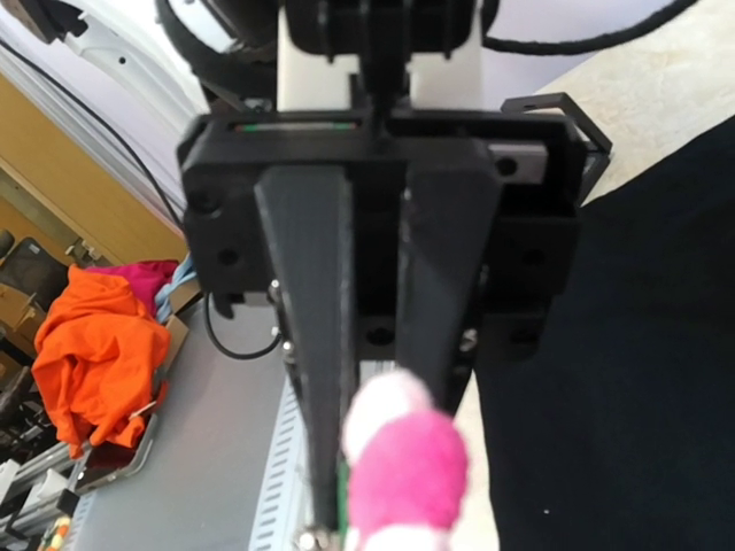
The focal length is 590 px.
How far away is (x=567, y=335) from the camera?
351mm

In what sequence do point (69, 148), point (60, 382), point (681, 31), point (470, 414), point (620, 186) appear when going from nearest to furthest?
1. point (470, 414)
2. point (620, 186)
3. point (681, 31)
4. point (60, 382)
5. point (69, 148)

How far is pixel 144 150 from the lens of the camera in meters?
0.738

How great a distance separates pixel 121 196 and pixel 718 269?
155.1cm

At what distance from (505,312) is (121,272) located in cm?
82.3

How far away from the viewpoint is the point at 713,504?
0.734 feet

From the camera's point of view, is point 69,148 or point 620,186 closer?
point 620,186

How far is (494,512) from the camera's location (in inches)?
11.84

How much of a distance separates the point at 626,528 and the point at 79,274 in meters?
0.806

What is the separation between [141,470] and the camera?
24.69 inches

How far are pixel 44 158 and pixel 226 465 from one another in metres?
1.274

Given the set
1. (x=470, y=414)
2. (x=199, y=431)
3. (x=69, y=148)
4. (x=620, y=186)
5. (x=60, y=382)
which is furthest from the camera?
(x=69, y=148)

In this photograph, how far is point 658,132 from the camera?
16.59 inches

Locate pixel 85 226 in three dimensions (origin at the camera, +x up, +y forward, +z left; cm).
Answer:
(13.5, 151.9, 75.9)

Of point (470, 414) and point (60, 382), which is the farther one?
point (60, 382)

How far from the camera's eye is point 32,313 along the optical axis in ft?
15.135

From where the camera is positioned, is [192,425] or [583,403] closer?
[583,403]

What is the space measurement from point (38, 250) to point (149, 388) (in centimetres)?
508.8

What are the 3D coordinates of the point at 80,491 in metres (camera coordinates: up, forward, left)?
(-0.278, 0.685, 0.361)

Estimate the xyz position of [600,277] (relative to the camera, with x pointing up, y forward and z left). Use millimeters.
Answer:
(-1, 364, -154)

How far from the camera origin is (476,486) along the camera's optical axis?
1.064 feet

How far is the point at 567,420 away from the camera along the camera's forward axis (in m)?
0.309

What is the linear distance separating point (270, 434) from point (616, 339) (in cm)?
30.8
